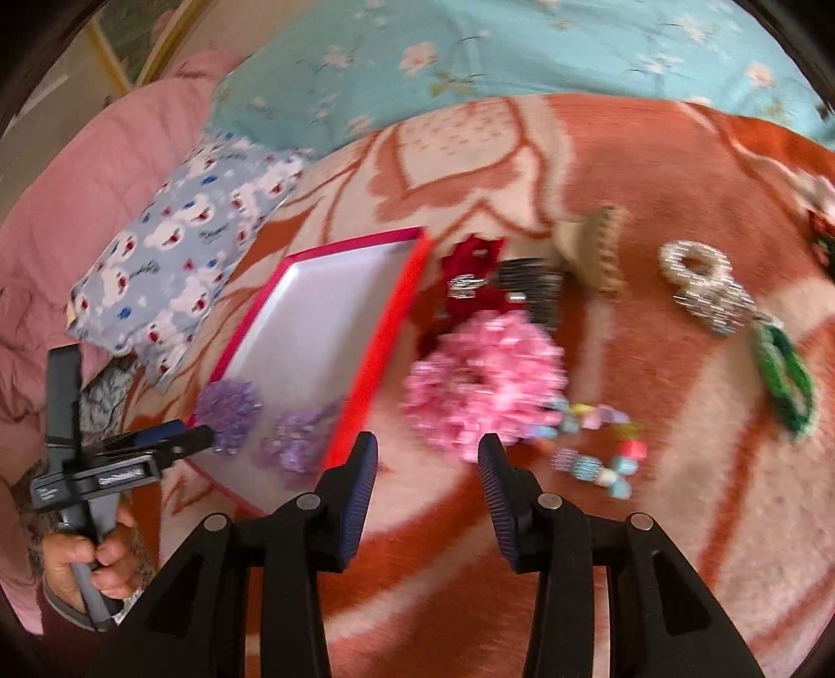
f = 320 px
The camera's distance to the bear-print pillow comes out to 0.39m.
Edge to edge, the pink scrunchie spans 0.09m.
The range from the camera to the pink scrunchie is 0.17m.
